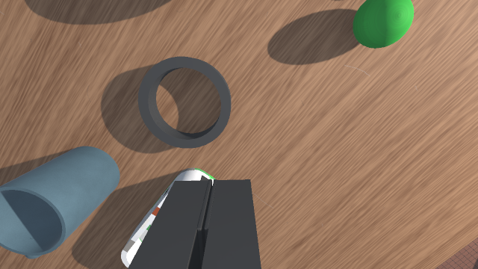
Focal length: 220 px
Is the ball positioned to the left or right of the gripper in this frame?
right
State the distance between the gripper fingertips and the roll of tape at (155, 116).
181 millimeters
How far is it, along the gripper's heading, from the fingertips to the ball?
133 millimeters
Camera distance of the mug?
196 millimeters
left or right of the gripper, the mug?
left
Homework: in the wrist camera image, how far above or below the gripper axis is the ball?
90 millimeters up
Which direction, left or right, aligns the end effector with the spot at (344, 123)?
right
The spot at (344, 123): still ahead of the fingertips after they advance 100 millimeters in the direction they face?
yes
